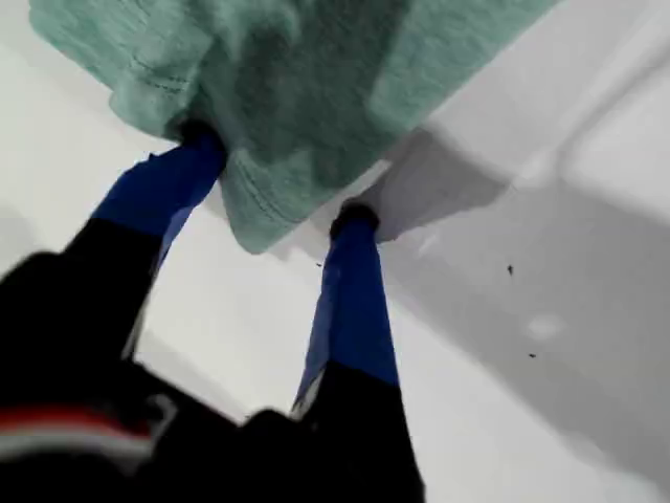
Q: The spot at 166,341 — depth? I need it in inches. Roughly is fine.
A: 10 inches
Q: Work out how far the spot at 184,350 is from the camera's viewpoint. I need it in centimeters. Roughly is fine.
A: 24 centimeters
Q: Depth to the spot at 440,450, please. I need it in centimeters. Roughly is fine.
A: 20 centimeters
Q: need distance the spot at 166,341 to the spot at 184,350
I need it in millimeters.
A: 10 millimeters
